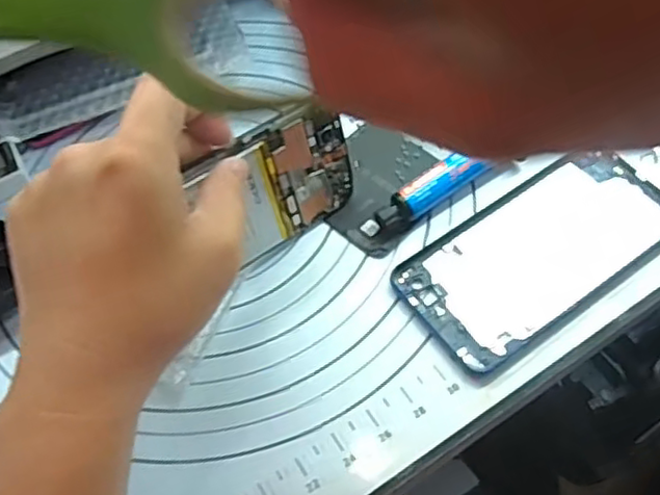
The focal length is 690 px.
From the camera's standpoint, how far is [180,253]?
0.840ft

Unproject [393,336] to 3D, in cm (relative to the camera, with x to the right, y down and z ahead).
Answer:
(3.2, 4.5, 34.6)

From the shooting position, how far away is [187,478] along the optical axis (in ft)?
1.033

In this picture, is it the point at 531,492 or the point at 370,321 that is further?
the point at 531,492

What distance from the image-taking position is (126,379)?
0.249 m

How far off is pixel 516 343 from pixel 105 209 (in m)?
0.202

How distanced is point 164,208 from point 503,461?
0.624 meters

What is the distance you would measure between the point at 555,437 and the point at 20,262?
2.126ft

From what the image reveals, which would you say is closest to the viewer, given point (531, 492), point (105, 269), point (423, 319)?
point (105, 269)

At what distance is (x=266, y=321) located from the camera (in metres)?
0.359

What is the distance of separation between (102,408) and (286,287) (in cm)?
14.0

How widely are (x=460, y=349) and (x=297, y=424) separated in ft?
0.285

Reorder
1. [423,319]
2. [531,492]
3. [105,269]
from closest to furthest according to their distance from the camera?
[105,269], [423,319], [531,492]

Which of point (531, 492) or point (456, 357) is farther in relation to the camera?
point (531, 492)

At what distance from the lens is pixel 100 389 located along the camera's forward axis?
24.3cm

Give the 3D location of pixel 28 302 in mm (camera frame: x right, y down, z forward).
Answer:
(-115, 21, 267)

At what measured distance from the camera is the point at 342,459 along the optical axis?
0.315 metres

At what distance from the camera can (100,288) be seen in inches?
9.75

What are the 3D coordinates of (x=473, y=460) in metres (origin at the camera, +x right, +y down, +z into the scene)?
(0.161, 0.238, 0.763)

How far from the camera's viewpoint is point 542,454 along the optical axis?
764mm

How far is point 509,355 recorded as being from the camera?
332 mm

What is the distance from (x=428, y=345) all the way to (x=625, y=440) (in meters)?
0.519
